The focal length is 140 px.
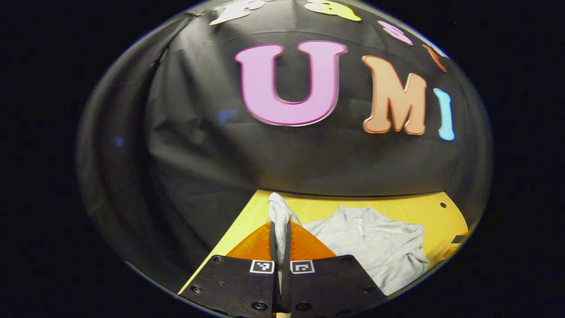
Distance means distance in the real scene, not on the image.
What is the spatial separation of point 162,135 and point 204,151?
19.7cm

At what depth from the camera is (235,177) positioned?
53.1 centimetres

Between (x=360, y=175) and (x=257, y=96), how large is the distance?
0.46 meters

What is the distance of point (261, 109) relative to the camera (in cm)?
39.3

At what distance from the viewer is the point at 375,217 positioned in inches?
14.36

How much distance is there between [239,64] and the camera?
32.4cm

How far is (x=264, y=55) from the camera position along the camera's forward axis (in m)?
0.31

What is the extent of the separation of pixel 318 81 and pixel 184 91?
44.5 cm

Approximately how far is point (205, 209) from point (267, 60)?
0.71 meters

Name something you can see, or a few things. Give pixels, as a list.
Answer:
- grey sleeve (279, 214)

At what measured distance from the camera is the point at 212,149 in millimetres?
465

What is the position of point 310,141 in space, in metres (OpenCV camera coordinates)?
(0.090, -0.067, 0.433)

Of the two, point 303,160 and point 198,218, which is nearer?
point 303,160

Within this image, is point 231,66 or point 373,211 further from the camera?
point 373,211

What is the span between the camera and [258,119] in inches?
16.09

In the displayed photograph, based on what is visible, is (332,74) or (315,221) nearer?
(332,74)

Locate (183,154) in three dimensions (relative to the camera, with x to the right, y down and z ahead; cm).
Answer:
(-37.9, -2.6, 44.5)

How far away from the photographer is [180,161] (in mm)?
446
